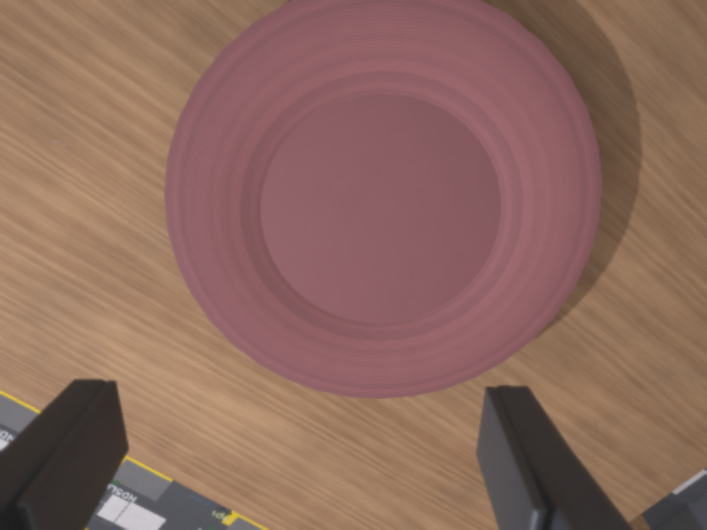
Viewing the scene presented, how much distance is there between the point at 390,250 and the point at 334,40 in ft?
0.39

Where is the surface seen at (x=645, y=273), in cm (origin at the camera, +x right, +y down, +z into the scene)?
(17.9, 0.5, 31.3)

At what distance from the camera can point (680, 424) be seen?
1.183ft

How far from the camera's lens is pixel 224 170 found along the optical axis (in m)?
0.28

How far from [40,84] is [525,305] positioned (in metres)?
0.30

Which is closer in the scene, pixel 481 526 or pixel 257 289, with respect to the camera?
pixel 257 289

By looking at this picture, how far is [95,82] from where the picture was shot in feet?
0.89

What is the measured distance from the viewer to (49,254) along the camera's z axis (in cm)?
31.1

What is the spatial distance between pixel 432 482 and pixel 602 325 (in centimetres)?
17.0

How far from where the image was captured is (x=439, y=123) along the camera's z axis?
0.27 metres

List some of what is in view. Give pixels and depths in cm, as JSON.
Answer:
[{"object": "plate", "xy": [383, 192], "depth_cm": 28.9}]

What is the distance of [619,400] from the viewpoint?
1.157ft

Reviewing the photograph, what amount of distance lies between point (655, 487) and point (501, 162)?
0.29 metres

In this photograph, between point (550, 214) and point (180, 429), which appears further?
point (180, 429)

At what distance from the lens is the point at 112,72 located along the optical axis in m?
0.27

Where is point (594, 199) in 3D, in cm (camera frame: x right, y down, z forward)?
(13.1, -3.6, 27.9)

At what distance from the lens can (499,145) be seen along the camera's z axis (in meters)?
0.28

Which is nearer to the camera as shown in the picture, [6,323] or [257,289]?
[257,289]
